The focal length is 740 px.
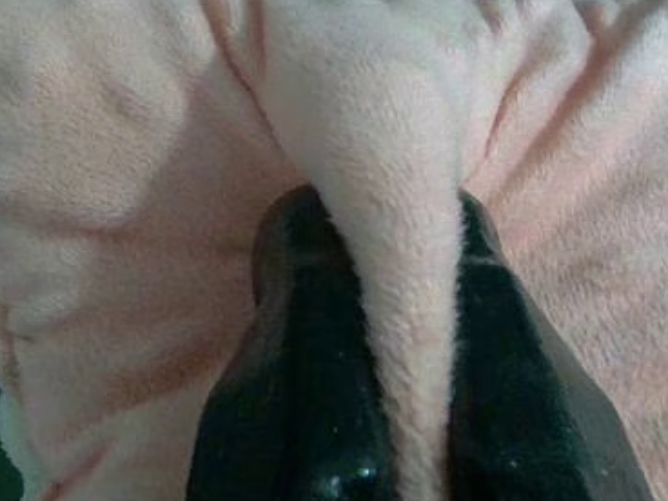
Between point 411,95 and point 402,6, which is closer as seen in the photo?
point 411,95

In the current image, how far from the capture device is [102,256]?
108 millimetres

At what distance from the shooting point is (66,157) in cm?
10.7

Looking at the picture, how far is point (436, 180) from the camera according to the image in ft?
0.236

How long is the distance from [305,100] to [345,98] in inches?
0.42

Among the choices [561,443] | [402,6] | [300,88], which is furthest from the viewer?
[402,6]

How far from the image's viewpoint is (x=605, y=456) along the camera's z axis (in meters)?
0.062

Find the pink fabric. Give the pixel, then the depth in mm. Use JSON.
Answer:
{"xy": [380, 158], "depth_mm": 72}

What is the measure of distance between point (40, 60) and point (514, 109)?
0.244 ft

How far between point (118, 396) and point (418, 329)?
0.190 ft

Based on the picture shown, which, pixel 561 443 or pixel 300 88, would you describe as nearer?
pixel 561 443

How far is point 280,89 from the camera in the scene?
98 millimetres

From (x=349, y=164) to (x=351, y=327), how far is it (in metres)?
0.018

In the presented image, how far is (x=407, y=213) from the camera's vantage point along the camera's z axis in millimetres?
68

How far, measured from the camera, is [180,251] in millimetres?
108

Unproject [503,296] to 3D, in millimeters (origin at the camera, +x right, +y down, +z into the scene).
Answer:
(16, 4, 68)

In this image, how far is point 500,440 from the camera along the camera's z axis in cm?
6.0

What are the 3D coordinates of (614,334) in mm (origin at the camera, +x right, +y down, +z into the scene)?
(36, 11, 97)
